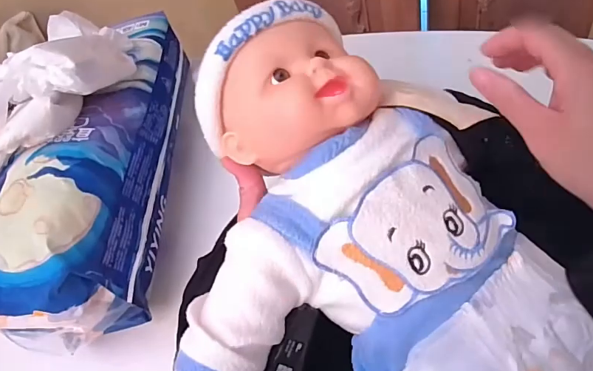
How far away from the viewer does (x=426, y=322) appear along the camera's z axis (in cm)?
27.9

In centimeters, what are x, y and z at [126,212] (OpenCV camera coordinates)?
(-15.7, 2.0, 40.2)

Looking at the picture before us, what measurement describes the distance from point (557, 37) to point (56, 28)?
1.751 ft

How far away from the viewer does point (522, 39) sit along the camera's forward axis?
0.791 ft

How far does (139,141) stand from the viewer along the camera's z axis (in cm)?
44.1

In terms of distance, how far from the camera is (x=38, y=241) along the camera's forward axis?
0.330m

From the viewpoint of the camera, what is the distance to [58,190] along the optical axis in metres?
0.358

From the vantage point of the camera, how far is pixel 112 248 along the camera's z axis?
0.377 metres

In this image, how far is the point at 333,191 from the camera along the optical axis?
11.68 inches

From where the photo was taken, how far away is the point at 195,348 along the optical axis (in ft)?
0.889

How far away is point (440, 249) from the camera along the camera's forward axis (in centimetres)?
28.3

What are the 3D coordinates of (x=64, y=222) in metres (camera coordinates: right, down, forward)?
(-0.194, 0.023, 0.345)

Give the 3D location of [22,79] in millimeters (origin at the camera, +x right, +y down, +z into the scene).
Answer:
(-260, -116, 375)

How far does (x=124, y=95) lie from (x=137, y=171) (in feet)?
0.305
